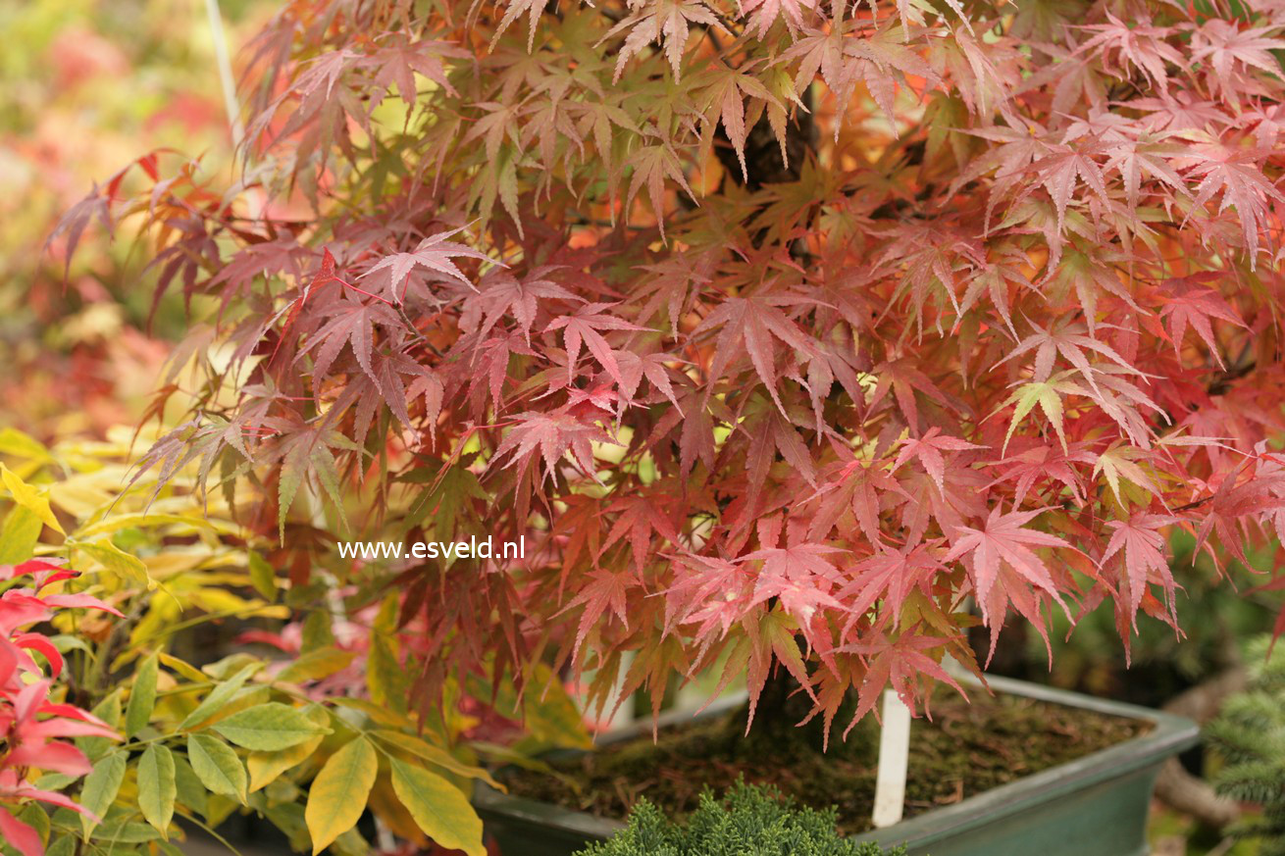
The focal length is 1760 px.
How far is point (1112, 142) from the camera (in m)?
0.888
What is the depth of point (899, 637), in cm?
86.1
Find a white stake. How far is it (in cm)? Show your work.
Position in the image: (892, 761)
Edges: (887, 826), (896, 694)
Apparent size = √((896 - 887)² + (826 - 694)²) = 132 px
Actual size ≈ 7.4 cm
Distance = focal length · actual size / apparent size = 1760 · 7.4 / 132 = 98.7 cm
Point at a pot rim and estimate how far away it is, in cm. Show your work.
Position in the image: (936, 819)
Edges: (473, 803), (1198, 741)
Apparent size = √((1198 - 473)² + (803 - 741)²) = 728 px
Actual size ≈ 43.5 cm
Distance = focal length · actual size / apparent size = 1760 · 43.5 / 728 = 105.2 cm
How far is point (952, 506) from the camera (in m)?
0.863
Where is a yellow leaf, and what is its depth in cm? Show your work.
Position in the image: (340, 792)
Edges: (312, 852), (367, 739)
Apparent size = √((367 - 312)² + (852 - 739)²) = 126 px
Actual size ≈ 7.0 cm
Distance = focal length · actual size / apparent size = 1760 · 7.0 / 126 = 97.8 cm
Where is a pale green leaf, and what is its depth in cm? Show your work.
Position in the image: (268, 728)
Edges: (214, 728), (328, 729)
Apparent size = √((328 - 214)² + (729 - 728)²) = 114 px
Actual size ≈ 6.4 cm
Distance = focal length · actual size / apparent size = 1760 · 6.4 / 114 = 98.8 cm
